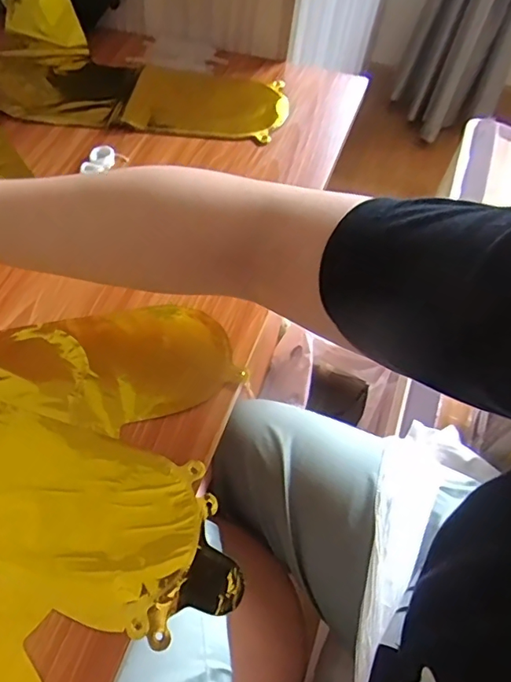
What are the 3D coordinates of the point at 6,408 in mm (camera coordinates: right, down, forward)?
(-196, 55, 360)

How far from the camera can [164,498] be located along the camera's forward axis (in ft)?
1.109

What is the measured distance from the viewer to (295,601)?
576mm

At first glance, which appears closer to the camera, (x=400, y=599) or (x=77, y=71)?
(x=400, y=599)

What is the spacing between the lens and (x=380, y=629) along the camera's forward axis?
1.513 feet

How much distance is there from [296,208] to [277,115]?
12.82 inches

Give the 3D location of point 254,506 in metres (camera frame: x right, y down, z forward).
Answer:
(-0.007, 0.216, 0.625)

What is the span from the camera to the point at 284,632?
54.8 centimetres

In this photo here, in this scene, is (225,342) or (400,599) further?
(400,599)

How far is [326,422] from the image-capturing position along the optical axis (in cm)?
65.1

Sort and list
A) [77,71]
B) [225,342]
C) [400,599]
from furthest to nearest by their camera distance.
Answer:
[77,71] → [400,599] → [225,342]

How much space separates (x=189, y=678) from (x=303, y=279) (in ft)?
1.213

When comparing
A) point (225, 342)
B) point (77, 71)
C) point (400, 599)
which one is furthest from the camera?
point (77, 71)

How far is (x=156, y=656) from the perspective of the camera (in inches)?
17.37

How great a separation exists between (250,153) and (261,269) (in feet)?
0.947

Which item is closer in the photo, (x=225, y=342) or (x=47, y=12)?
(x=225, y=342)

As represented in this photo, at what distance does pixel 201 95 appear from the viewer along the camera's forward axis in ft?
2.283

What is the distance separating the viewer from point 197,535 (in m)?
0.325

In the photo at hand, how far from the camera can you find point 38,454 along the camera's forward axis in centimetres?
34.5

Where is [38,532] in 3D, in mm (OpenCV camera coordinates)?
(-151, 135, 314)

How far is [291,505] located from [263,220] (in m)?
0.367

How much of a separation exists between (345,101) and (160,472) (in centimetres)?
49.8

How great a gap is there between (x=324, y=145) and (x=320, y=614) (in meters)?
0.528
